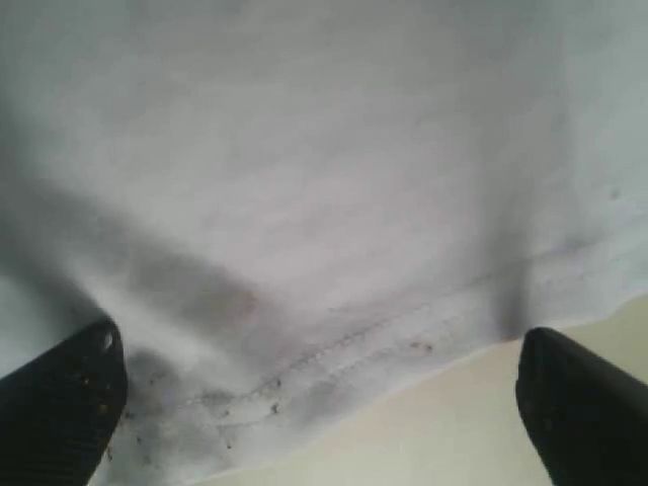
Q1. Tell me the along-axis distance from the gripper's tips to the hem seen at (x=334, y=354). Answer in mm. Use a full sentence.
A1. Along the gripper's pointing direction, the hem seen at (x=334, y=354) lies ahead of the fingertips by 14 mm.

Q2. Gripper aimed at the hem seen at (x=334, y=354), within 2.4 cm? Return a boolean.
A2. true

